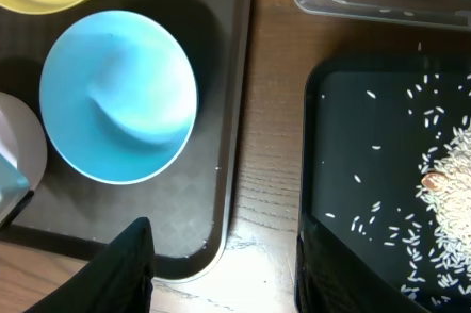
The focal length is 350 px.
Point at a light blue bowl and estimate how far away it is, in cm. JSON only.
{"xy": [118, 94], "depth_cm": 28.6}
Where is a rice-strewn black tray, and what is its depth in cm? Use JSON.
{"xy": [355, 121], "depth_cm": 24.8}
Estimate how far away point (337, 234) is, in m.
0.257
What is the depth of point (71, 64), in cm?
26.3
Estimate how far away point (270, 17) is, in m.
0.258
